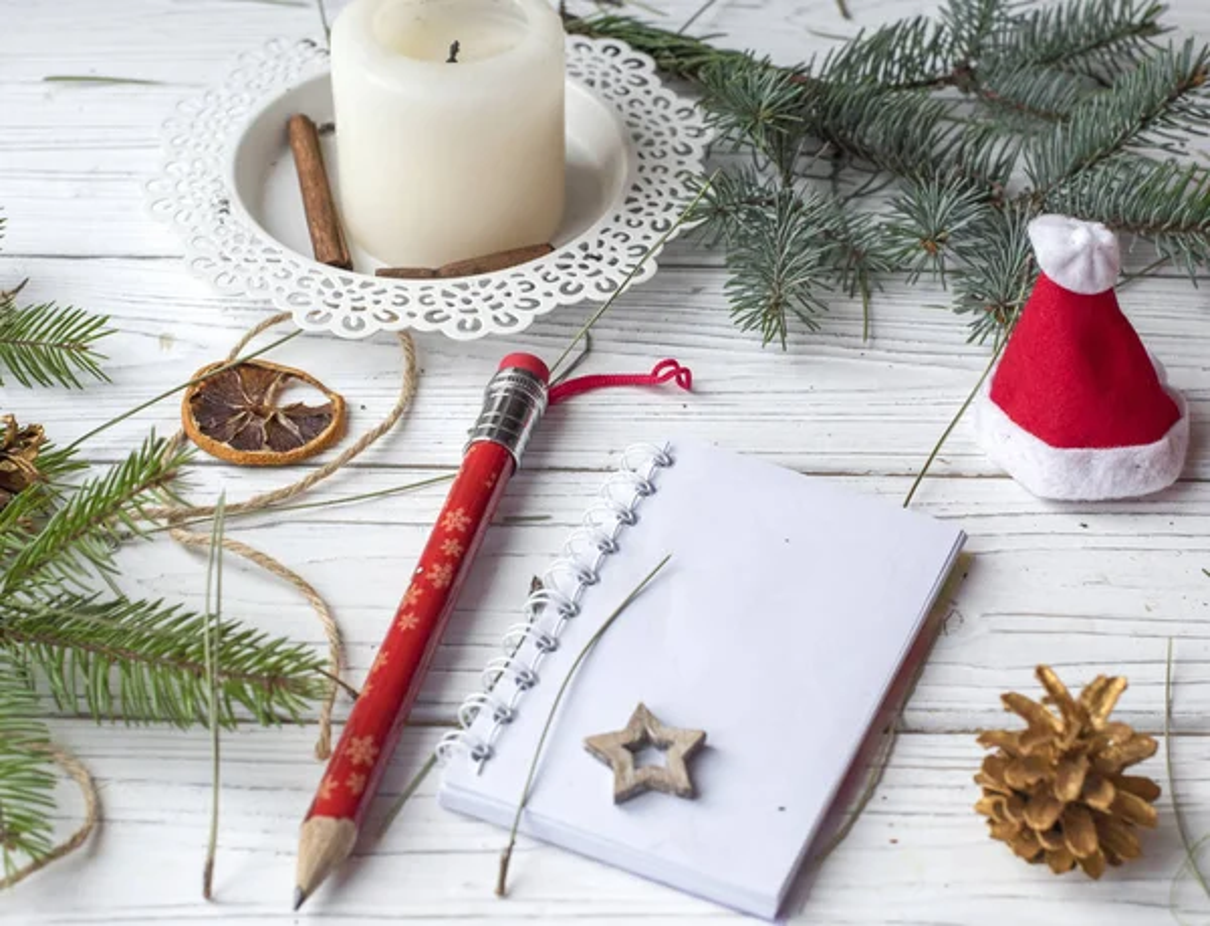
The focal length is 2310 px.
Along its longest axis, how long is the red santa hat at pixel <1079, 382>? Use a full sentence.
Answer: The longest visible dimension of the red santa hat at pixel <1079, 382> is 7.9 centimeters.
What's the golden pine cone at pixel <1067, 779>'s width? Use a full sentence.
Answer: The real width of the golden pine cone at pixel <1067, 779> is roughly 4.3 centimeters.
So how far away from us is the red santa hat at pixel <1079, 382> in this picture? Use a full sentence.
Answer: The picture puts the red santa hat at pixel <1079, 382> at a depth of 63.9 centimeters.
